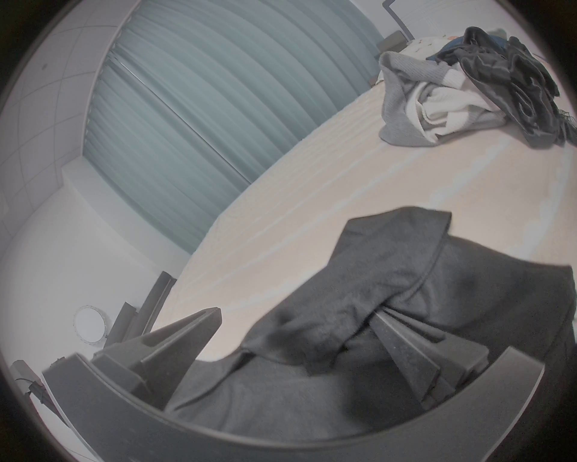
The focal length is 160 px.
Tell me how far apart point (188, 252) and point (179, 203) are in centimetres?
90.9

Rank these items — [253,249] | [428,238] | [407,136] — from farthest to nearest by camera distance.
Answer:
1. [253,249]
2. [407,136]
3. [428,238]

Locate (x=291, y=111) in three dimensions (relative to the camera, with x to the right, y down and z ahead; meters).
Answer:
(0.028, -0.934, 1.037)

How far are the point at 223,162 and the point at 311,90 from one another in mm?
987

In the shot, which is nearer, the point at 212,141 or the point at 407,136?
the point at 407,136

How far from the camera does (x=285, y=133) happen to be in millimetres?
1152

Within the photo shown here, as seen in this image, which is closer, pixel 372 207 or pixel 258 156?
pixel 372 207

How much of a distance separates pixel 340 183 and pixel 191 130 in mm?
1592

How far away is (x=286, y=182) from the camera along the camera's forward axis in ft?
1.50

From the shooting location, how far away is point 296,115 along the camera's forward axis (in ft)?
3.47

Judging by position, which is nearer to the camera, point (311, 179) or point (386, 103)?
point (386, 103)

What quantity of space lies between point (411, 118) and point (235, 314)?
0.34 m

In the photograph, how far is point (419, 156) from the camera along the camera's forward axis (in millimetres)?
138

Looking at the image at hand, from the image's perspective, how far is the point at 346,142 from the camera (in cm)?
33.0

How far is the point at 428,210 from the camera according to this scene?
85 mm

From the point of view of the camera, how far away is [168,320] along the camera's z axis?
1.582 feet

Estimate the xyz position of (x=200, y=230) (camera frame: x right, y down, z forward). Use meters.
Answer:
(-1.180, 0.001, 1.935)

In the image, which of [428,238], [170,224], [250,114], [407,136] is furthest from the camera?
[170,224]

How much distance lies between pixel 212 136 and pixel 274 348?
1.59m

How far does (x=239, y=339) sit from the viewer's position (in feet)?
0.52

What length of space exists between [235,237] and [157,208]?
2016 mm

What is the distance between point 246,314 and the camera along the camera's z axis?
183 millimetres

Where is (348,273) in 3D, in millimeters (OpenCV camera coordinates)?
(45, 32, 110)
